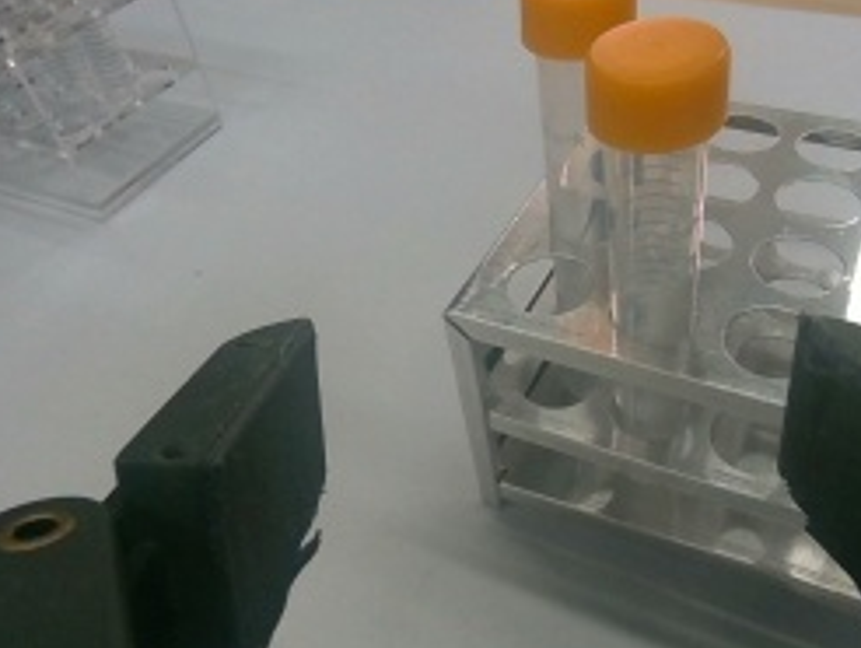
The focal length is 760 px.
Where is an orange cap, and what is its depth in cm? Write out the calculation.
Location: (663, 57)
Edge pixels: (586, 85), (726, 85)
Apparent span = 726 - 586 = 140 px
Real span ≈ 2.0 cm
Distance from the camera = focal length * real span / apparent span = 760 * 2.0 / 140 = 10.9 cm
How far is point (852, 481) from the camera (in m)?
0.09
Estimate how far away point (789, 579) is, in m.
0.17
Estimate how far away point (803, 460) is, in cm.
9.7
